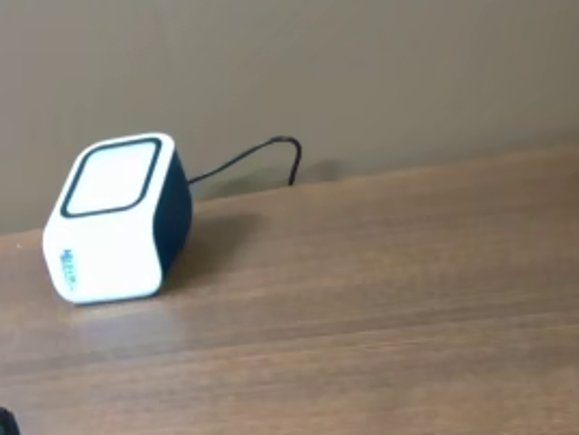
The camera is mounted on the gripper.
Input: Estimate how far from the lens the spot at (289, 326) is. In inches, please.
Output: The depth is 17.9 in.
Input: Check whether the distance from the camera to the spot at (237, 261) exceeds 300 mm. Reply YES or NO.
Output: YES
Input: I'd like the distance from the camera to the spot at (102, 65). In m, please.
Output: Roughly 0.631 m from the viewpoint.
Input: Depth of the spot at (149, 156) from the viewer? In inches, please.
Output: That's 22.3 in.
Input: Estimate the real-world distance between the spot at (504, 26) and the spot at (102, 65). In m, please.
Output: It comes to 0.351 m.
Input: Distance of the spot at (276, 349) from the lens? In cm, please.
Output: The camera is 43.6 cm from the spot at (276, 349).
